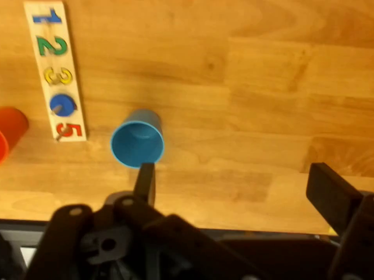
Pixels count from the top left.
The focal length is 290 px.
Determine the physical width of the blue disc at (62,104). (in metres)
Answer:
Looks like 0.038 metres.
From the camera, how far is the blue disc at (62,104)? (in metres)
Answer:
Somewhere near 0.444 metres.
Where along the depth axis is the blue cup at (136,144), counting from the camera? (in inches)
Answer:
Its depth is about 18.1 inches.
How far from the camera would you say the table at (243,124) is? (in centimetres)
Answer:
It's roughly 48.0 centimetres from the lens.
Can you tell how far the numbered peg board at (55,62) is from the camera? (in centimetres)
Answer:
42.5 centimetres from the camera.
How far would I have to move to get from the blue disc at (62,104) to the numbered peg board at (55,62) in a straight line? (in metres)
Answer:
I get 0.064 metres.
